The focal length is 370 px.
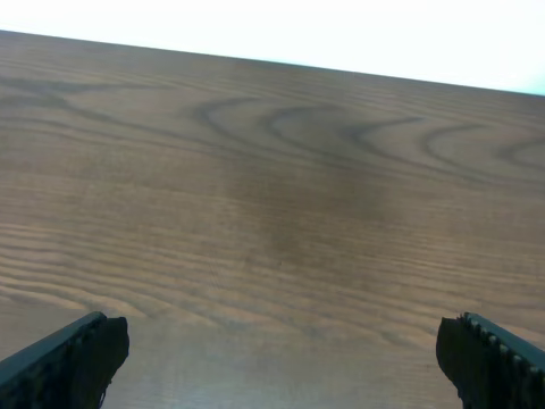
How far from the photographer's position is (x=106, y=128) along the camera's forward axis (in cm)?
46.2

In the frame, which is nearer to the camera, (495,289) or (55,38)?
(495,289)

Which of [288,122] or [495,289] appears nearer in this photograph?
[495,289]

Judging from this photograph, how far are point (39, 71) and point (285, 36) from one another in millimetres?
328

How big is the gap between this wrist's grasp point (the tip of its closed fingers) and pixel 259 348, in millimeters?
294

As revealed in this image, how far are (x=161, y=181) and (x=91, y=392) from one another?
363 mm

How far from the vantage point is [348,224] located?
0.42 metres

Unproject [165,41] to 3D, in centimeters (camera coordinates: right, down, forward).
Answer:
(-14.5, -22.1, 50.3)

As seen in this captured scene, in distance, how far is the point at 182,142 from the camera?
0.46m

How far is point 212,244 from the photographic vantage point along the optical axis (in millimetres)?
408

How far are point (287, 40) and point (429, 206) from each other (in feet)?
0.90

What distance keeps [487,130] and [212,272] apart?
396 millimetres

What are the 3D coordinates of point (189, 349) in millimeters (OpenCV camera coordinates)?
(-82, 143, 366)

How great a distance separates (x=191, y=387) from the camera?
0.35m

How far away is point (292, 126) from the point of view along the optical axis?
1.543 feet

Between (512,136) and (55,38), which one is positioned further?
(55,38)

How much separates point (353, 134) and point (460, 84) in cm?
18.1

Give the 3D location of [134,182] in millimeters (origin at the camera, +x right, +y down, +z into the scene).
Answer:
(-161, -26, 435)

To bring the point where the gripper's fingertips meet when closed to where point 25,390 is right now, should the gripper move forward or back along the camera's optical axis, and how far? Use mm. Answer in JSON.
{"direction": "back", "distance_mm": 26}

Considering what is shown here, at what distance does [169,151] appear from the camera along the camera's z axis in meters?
0.45

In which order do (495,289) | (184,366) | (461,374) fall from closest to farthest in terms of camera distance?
(461,374) < (184,366) < (495,289)

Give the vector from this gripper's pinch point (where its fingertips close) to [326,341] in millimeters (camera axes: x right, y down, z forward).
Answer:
(53, 105, 276)

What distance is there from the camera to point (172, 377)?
0.36 m

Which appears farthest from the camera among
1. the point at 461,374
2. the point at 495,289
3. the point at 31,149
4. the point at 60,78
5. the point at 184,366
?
the point at 60,78

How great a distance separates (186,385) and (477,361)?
32.8 cm

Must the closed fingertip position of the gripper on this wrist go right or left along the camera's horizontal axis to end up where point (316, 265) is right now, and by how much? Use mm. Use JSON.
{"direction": "right", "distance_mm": 46}

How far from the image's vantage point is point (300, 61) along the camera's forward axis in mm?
508
